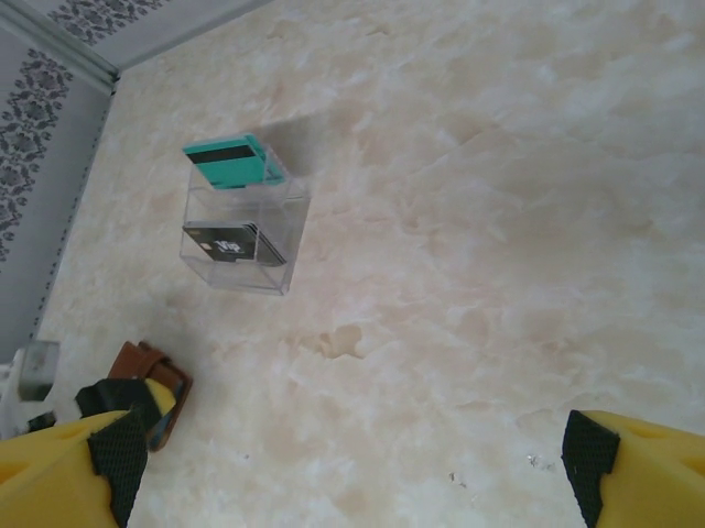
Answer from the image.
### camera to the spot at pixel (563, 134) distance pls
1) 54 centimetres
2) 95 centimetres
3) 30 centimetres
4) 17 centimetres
3

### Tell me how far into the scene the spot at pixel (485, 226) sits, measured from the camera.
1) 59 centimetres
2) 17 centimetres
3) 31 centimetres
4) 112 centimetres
3

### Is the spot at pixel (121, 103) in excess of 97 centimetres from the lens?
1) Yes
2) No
2

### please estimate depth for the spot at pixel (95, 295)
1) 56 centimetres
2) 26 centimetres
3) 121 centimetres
1

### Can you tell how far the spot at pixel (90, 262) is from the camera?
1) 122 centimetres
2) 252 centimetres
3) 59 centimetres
3

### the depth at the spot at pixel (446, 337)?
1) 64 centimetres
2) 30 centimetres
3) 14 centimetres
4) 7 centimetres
2

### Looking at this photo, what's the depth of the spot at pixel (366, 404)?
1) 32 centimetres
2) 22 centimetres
1

